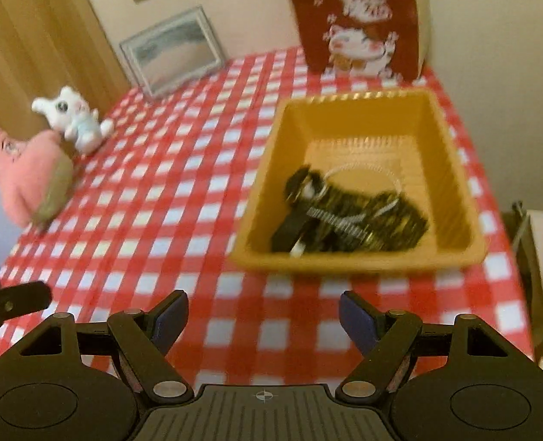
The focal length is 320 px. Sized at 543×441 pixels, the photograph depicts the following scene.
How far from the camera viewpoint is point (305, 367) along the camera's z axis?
249mm

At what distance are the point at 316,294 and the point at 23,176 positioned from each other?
1.683 feet

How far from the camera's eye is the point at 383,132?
40.7 centimetres

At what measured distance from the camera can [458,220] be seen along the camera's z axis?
25.1cm

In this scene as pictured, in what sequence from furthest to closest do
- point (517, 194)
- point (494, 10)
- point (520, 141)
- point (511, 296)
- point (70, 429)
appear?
point (517, 194) → point (520, 141) → point (494, 10) → point (511, 296) → point (70, 429)

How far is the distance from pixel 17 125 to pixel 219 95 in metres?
0.450

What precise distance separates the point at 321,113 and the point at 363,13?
23.1 centimetres

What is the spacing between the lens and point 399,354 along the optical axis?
6.8 cm

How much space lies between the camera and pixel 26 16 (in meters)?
0.457

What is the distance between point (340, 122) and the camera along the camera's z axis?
41.5 cm

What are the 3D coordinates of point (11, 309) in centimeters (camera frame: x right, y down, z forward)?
(-14.9, 5.1, 13.4)

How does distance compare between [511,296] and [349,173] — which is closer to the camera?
[511,296]

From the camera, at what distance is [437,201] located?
0.308 m

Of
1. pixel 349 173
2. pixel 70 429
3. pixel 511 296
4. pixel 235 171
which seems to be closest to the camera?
pixel 70 429

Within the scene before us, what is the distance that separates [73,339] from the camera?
0.219 ft

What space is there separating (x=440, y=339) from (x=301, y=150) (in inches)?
14.39

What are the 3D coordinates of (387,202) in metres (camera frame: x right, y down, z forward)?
(0.120, -0.019, 0.316)

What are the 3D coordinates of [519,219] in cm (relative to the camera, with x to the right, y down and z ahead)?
(96.2, -0.3, 97.3)

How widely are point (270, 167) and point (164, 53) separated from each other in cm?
52.7

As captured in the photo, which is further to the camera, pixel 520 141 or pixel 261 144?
pixel 520 141

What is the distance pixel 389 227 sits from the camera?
0.301 meters

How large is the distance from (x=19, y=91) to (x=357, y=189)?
2.283 feet

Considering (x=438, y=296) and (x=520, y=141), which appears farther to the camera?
(x=520, y=141)
